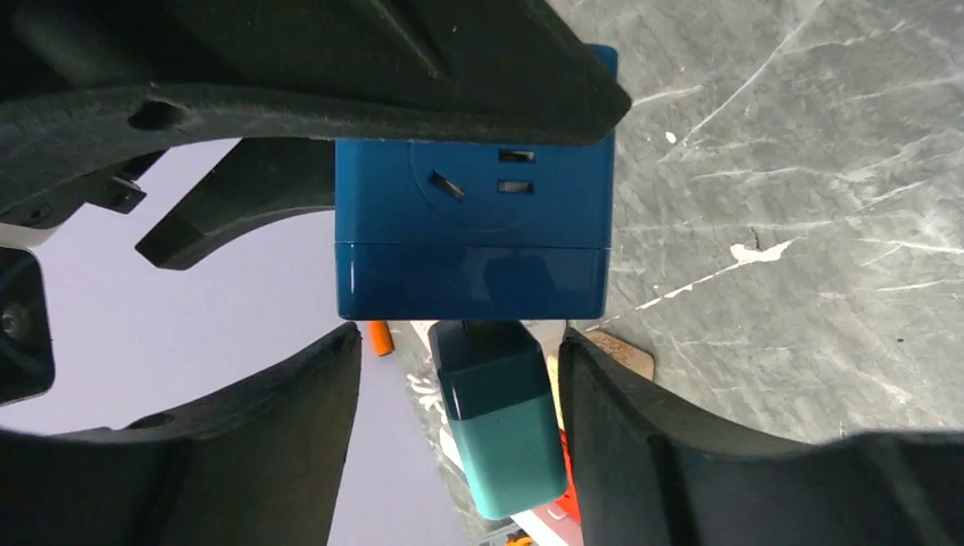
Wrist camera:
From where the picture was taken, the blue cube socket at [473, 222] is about 10.2 centimeters away.
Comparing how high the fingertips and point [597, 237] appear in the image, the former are lower.
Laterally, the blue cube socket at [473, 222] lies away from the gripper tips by 0.5 centimeters right.
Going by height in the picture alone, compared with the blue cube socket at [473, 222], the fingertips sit lower.
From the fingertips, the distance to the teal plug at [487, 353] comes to 3.3 centimeters.
